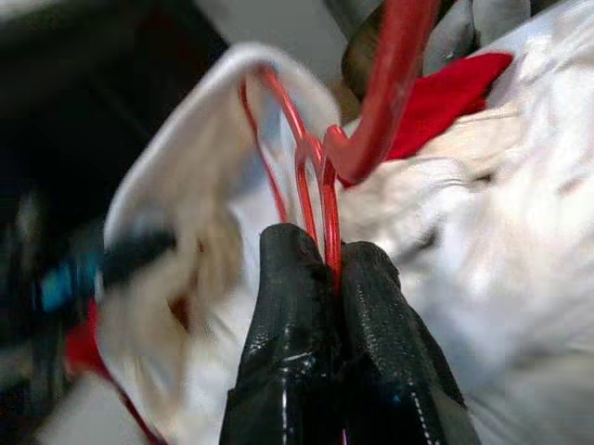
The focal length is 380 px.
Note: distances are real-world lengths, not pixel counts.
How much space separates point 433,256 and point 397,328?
0.141m

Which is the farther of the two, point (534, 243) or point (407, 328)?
point (534, 243)

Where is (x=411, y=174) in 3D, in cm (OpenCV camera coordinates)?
(8.0, -3.3, 26.2)

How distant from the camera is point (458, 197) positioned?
0.698 feet

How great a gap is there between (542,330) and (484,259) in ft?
0.122

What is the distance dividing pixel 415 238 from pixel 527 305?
2.92 inches

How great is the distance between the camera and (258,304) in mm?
69

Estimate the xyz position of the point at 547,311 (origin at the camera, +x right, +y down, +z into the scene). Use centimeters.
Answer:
(10.6, 3.9, 15.7)

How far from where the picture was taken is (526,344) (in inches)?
6.33

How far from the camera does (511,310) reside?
16.0cm

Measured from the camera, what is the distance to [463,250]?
181 millimetres

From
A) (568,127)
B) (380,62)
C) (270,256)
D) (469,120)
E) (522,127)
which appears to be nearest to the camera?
(380,62)

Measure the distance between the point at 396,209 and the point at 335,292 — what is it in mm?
182

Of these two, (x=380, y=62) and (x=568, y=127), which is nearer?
(x=380, y=62)

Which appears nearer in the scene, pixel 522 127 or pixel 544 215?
pixel 544 215

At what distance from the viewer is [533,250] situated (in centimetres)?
16.2

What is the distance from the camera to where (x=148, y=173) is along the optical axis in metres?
0.182

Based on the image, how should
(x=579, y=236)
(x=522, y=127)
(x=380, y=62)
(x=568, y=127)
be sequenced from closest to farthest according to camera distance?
(x=380, y=62) → (x=579, y=236) → (x=568, y=127) → (x=522, y=127)

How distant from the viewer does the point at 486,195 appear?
0.196m

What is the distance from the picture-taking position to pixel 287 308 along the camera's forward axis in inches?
2.51

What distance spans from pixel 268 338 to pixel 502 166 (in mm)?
220

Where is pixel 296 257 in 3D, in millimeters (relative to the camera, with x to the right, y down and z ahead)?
(0, 7, 77)

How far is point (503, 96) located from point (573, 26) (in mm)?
91
